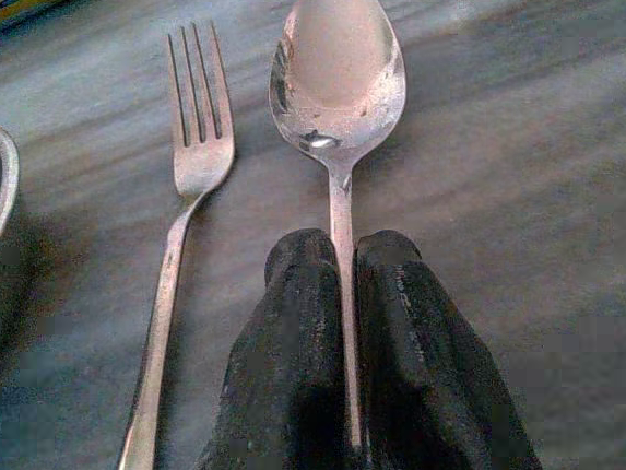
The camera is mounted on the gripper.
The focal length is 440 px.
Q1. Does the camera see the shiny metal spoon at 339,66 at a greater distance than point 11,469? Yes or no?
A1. Yes

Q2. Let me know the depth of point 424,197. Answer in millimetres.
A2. Roughly 111 mm

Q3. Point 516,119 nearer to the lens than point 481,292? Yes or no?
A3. No

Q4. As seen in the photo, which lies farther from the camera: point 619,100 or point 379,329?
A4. Point 619,100

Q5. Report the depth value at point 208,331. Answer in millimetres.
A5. Roughly 105 mm

